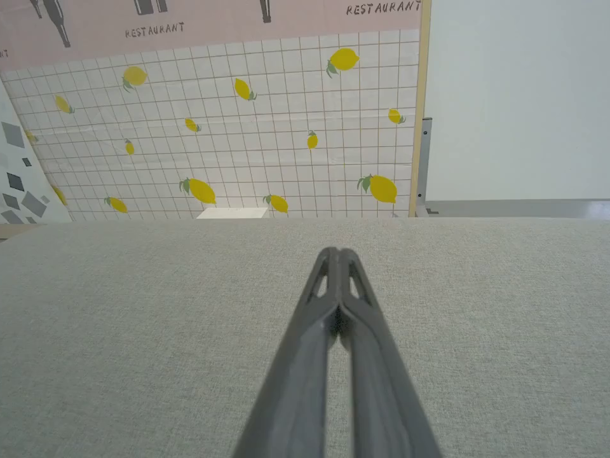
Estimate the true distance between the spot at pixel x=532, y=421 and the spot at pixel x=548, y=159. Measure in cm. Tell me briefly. approx 106.0 cm
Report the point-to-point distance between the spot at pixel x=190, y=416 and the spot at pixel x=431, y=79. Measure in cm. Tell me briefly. Just about 101.3 cm.
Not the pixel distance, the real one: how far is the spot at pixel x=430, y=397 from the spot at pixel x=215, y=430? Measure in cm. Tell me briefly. Straight line: 14.8 cm.
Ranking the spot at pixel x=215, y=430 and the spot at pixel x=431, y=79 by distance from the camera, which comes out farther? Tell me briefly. the spot at pixel x=431, y=79
